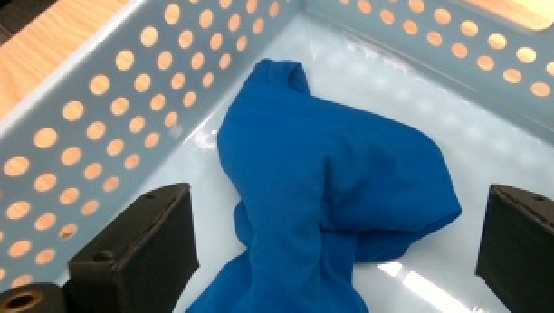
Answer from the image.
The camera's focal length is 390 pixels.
Given point x=229, y=55 and point x=69, y=160, the farther one from the lens is point x=229, y=55.
For point x=75, y=71 versus point x=334, y=75, closer to the camera is point x=75, y=71.
Relative to the camera, the basket near x=53, y=143 sits at a depth of 164 millimeters.
The cloth near x=315, y=225 and the basket near x=53, y=143 are 111 millimeters apart.
Looking through the camera, point x=399, y=93 is about 223 millimeters away.
The distance between the lens and the cloth near x=315, y=225 is 143 millimeters.
The range from the camera to point x=542, y=55 is 177 millimeters.
Point x=38, y=132 has a depth from the camera of 157 millimeters.
